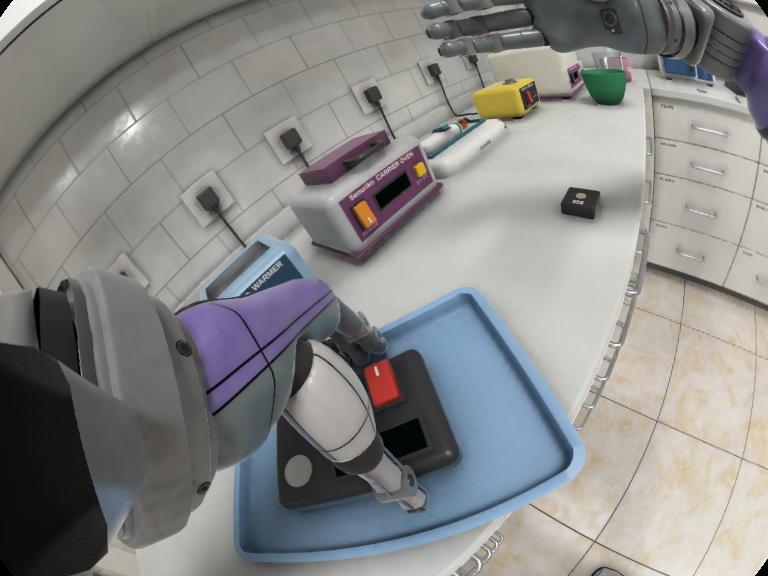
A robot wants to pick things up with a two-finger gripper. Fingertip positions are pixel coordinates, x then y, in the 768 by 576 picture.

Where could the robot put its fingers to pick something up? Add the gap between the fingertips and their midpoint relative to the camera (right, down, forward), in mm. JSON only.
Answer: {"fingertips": [[558, 203], [605, 207]], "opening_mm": 56, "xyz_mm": [217, -90, 249]}

